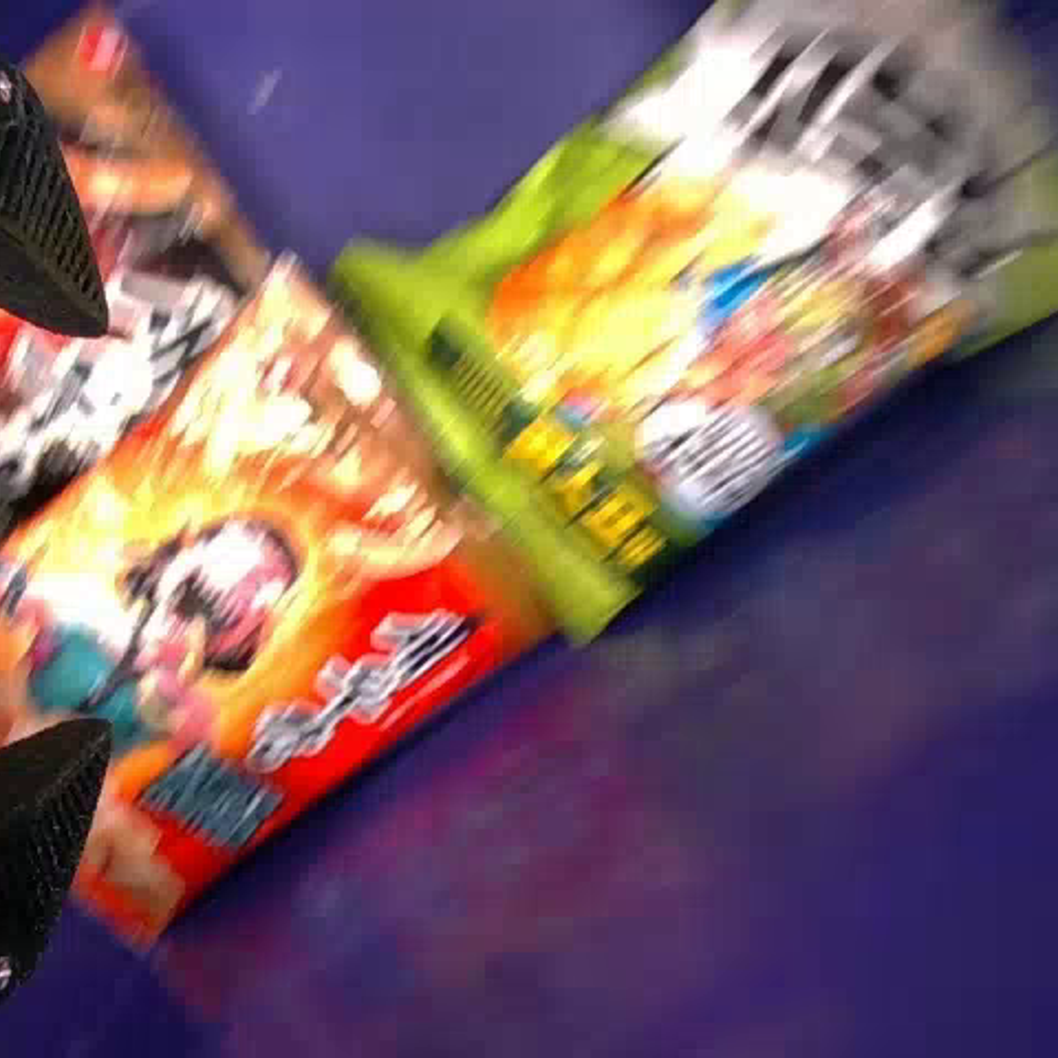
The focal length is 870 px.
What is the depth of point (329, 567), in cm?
30.6
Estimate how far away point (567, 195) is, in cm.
33.1
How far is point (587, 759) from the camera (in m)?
0.259
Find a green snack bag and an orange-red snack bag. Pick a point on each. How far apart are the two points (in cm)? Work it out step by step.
Green snack bag: pixel (631, 298), depth ≈ 31.1 cm
Orange-red snack bag: pixel (263, 589), depth ≈ 30.1 cm
Offset across the image ≈ 16.6 cm
Depth offset = 31.1 − 30.1 = 1.0 cm
Straight-line distance = √(offset across the image² + depth offset²) = √(16.6² + 1.0²) = 16.6 cm
